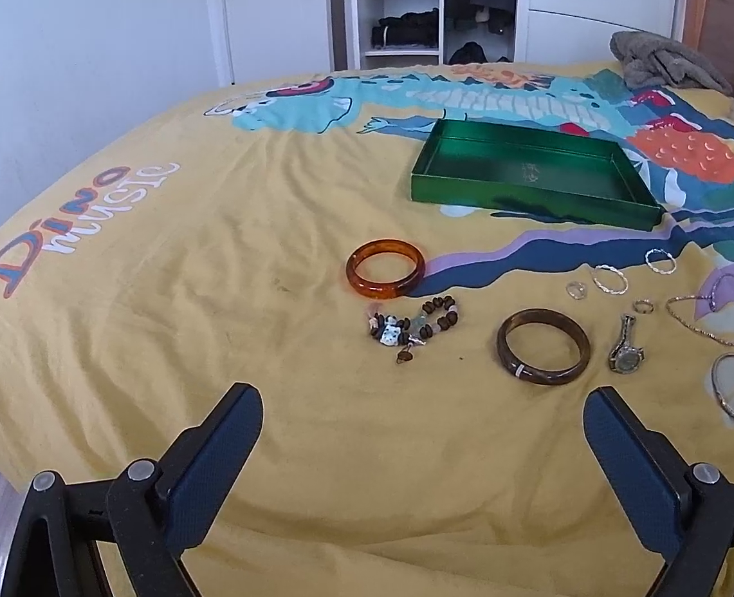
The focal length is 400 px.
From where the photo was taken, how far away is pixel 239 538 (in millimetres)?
200

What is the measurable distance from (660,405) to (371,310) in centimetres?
25.1

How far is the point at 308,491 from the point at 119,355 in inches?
8.25

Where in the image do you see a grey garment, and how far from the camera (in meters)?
(666, 62), 0.640 meters

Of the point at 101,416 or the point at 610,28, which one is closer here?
the point at 101,416

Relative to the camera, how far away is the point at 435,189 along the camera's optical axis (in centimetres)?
43.9

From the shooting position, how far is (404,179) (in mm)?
501

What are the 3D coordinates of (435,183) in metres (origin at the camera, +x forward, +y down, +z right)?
(0.434, -0.130, 0.076)

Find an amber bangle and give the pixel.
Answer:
(386, 268)

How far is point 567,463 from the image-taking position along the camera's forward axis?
0.22 metres

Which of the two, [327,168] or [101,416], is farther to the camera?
[327,168]

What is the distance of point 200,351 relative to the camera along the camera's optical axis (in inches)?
12.30

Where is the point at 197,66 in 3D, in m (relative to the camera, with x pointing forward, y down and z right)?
(2.063, -1.441, -1.146)

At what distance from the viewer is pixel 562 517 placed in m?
0.19

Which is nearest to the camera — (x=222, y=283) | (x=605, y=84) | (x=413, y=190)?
(x=222, y=283)

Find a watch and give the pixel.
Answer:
(625,349)

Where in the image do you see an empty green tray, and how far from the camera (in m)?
[534,207], 0.415 m

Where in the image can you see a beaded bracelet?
(415, 326)

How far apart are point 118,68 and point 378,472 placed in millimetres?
2175

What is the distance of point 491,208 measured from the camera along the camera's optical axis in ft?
1.42

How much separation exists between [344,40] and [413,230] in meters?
2.02

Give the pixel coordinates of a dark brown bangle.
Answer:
(543, 346)

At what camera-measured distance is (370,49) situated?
1.64 metres
